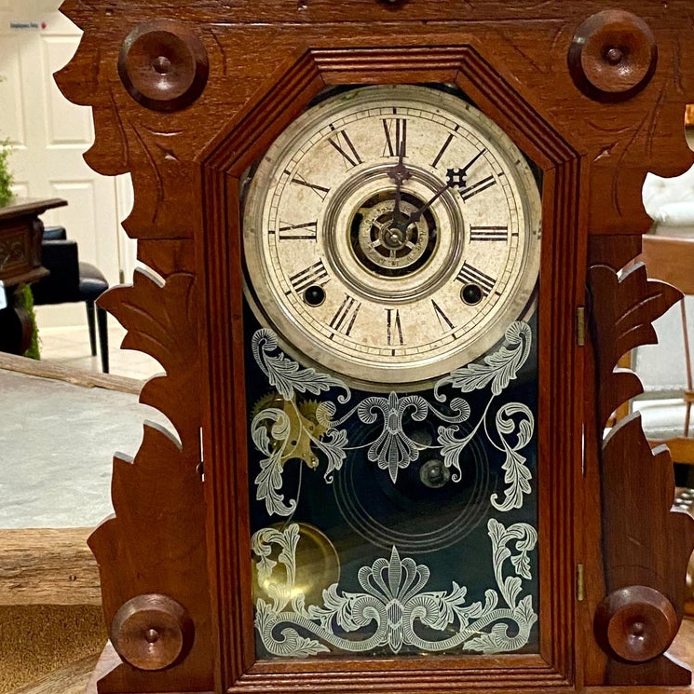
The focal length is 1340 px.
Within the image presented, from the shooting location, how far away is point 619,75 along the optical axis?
811 mm

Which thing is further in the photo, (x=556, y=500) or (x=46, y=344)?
(x=46, y=344)

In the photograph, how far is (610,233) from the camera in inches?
32.8

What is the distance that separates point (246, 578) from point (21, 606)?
47cm

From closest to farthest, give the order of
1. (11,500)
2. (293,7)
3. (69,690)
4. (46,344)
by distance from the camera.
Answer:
(293,7) → (69,690) → (11,500) → (46,344)

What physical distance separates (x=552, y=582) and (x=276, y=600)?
7.1 inches

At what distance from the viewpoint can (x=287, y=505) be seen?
0.88 m

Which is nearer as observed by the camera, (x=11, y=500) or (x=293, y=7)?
(x=293, y=7)

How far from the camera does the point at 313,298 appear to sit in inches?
33.6

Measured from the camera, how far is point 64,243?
556 cm

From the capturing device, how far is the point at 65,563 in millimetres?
1129

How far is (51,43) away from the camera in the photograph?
23.2ft

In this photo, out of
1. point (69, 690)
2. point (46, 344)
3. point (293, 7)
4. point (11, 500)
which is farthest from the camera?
point (46, 344)

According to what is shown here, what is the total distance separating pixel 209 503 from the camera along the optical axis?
86 centimetres

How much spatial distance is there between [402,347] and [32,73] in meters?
6.59

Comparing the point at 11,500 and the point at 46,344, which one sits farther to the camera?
the point at 46,344

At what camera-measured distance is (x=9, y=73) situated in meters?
6.98

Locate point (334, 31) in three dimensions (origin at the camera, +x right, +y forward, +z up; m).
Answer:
(-0.01, 0.81, 0.19)

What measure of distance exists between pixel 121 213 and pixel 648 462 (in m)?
6.80

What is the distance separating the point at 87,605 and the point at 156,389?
46 cm

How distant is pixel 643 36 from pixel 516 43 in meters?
0.08

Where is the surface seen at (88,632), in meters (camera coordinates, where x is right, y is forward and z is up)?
(-0.24, 1.26, -0.27)

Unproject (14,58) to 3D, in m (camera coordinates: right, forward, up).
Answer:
(-1.73, 6.98, 1.50)
